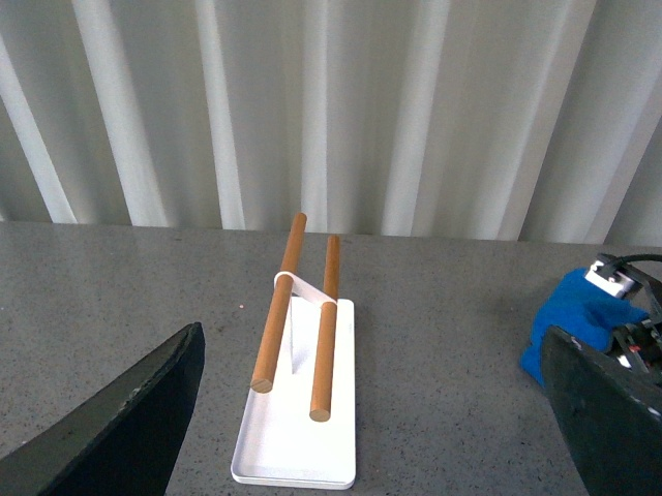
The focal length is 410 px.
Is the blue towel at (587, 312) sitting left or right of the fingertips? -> right
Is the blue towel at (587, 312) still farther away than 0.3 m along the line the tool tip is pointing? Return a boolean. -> false
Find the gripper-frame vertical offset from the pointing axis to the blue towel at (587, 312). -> 0.174 m down
